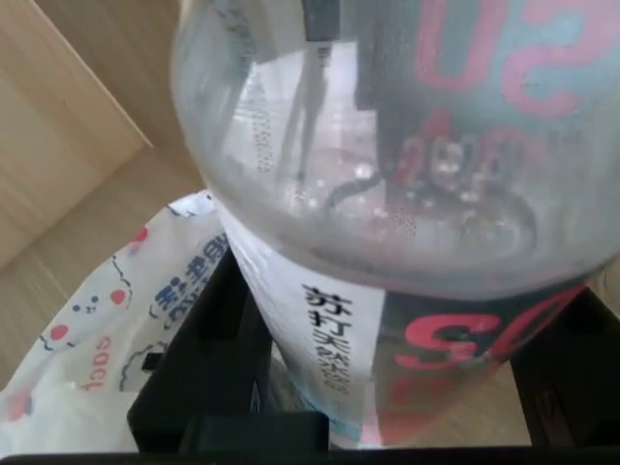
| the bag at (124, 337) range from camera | 33.8cm |
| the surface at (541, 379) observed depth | 7.9cm |
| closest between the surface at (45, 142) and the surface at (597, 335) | the surface at (597, 335) |
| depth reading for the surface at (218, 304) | 9.1cm |
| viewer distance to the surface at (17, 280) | 50.3cm |
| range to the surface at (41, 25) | 46.8cm |
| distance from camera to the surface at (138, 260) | 34.6cm |
